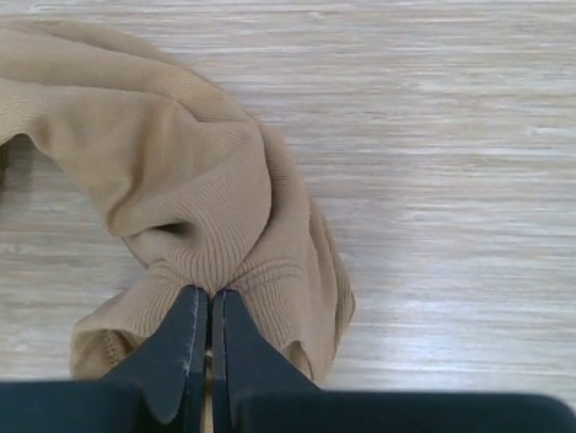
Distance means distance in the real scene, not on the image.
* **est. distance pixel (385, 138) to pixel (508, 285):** 3.7 in.
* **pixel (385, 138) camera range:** 11.8 in.
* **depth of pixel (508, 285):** 11.5 in.
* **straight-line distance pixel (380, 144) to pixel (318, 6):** 3.2 in.
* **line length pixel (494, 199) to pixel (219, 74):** 6.1 in.
